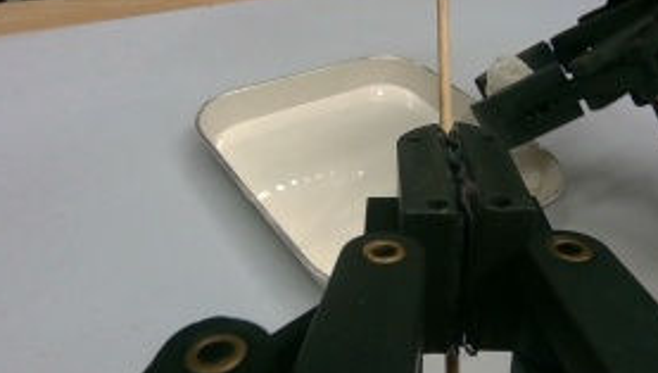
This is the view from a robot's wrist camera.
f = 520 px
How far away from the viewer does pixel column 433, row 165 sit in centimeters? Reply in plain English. The distance from the camera to pixel column 433, row 165 comes out to 9 centimetres.
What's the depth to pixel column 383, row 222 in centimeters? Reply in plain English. Relative to the camera, pixel column 383, row 222 sits at a depth of 9 centimetres.
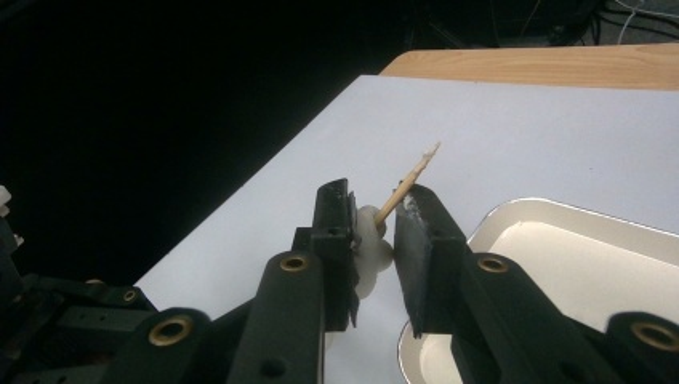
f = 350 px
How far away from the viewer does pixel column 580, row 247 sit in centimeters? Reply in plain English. The distance from the camera to pixel column 580, row 247 comes out to 22 centimetres.
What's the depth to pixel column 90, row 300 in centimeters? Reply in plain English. Relative to the camera, pixel column 90, row 300 sits at a depth of 18 centimetres.
